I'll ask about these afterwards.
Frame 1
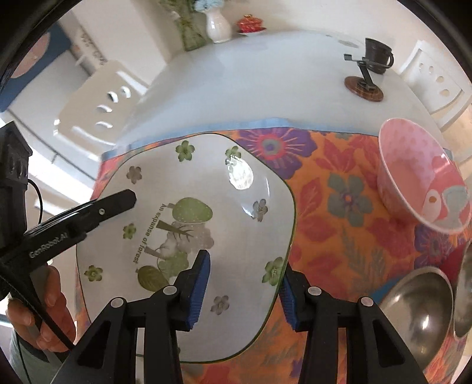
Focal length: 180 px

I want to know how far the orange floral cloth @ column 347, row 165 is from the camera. 192 mm
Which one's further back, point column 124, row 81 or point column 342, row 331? point column 124, row 81
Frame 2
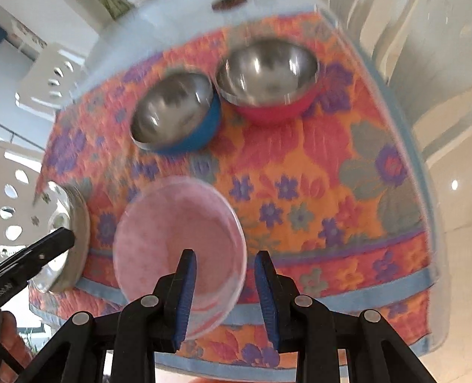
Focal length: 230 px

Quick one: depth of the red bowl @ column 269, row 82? 265 mm
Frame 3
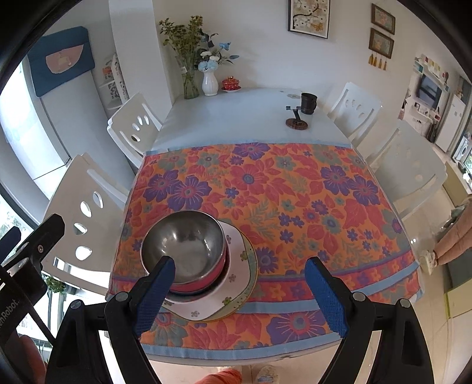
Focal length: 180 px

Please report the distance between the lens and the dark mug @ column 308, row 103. 677 mm
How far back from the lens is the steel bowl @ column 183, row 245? 256 mm
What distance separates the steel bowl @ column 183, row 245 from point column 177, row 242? 11 mm
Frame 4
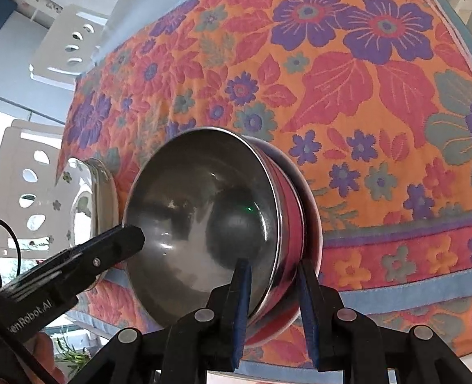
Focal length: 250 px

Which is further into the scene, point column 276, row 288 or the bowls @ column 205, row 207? the bowls @ column 205, row 207
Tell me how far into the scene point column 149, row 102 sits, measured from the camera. 340 mm
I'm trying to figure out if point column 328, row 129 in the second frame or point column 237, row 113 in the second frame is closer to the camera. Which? point column 328, row 129 in the second frame
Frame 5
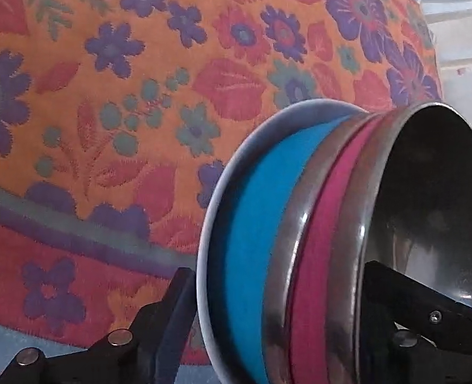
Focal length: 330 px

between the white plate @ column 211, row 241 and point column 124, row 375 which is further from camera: the white plate @ column 211, row 241
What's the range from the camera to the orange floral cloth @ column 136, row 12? 150 mm
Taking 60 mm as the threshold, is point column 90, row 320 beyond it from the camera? yep
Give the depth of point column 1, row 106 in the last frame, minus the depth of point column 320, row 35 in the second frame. -189 mm
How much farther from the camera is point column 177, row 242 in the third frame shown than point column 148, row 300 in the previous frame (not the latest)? 103 mm
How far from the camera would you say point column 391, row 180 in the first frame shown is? 114 mm
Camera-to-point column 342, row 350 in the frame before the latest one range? 60 mm
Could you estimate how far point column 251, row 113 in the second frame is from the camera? 239 mm
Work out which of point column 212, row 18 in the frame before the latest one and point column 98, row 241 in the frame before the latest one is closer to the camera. point column 98, row 241 in the frame before the latest one
